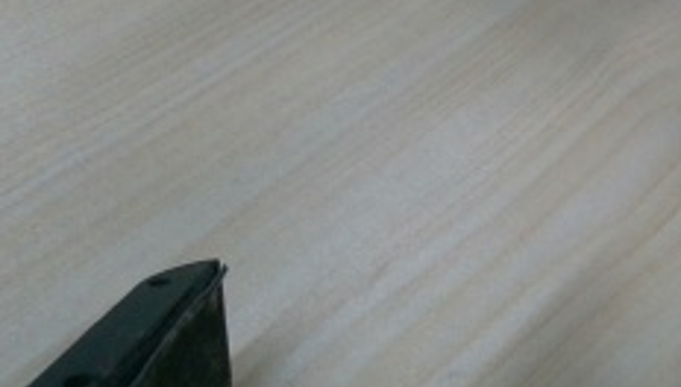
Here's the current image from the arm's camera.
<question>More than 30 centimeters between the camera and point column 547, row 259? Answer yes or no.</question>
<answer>No.</answer>
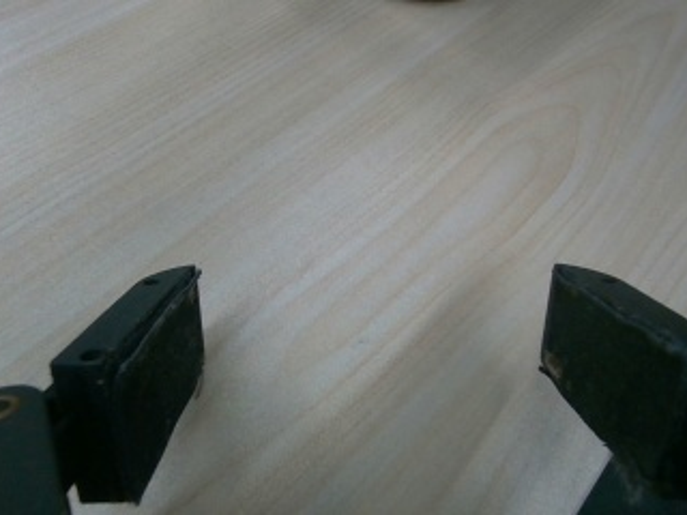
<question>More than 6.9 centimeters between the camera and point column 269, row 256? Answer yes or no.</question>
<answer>Yes.</answer>
